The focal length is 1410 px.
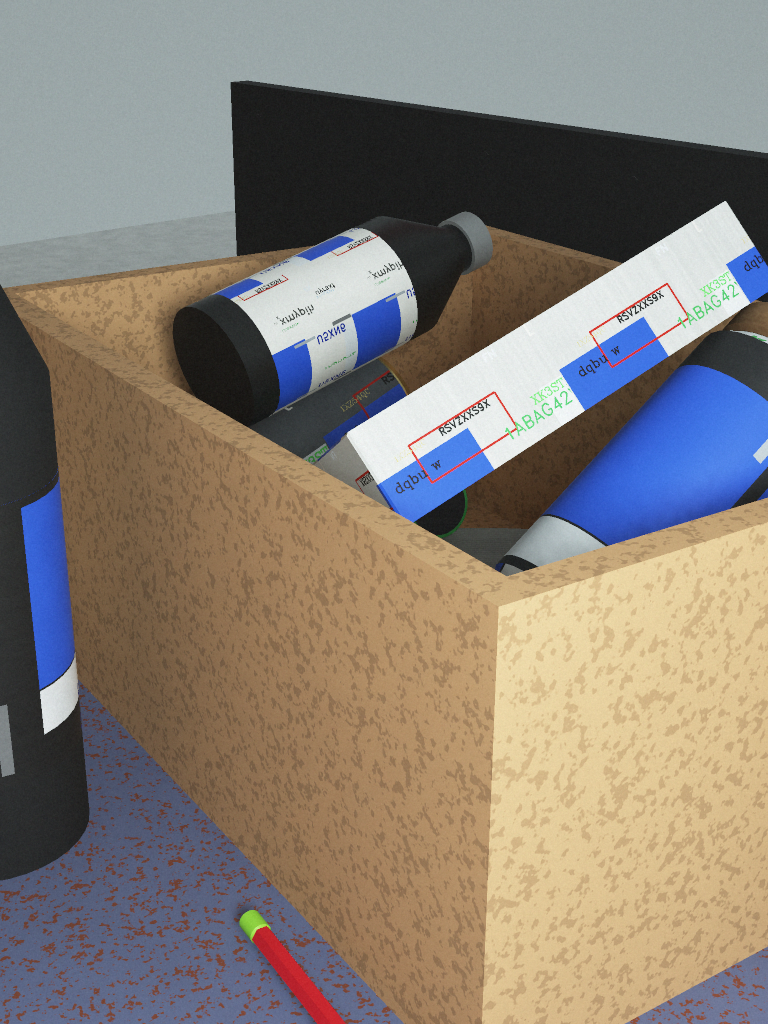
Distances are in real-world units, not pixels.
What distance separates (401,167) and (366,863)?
82.3 centimetres

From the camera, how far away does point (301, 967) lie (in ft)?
1.60

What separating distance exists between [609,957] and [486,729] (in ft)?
0.37

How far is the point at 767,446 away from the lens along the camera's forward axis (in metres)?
0.48

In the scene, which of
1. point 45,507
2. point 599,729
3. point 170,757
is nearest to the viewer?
point 599,729

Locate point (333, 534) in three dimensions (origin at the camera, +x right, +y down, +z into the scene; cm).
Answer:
(-1.5, 0.7, 43.3)

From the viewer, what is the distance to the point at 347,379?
708 millimetres

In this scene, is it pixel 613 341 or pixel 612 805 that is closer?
pixel 612 805

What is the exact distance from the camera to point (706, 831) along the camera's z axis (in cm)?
45.5

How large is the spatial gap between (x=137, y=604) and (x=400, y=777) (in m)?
0.19

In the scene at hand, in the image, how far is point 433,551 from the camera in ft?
1.31

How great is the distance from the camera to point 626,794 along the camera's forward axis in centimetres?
42.5

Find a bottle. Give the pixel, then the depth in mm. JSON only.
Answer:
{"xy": [323, 312], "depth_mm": 656}

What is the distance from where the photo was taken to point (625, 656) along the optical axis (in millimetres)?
403

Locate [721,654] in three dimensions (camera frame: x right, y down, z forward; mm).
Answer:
(102, 43, 429)

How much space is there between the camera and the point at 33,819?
53.0cm

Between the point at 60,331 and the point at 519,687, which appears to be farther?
the point at 60,331
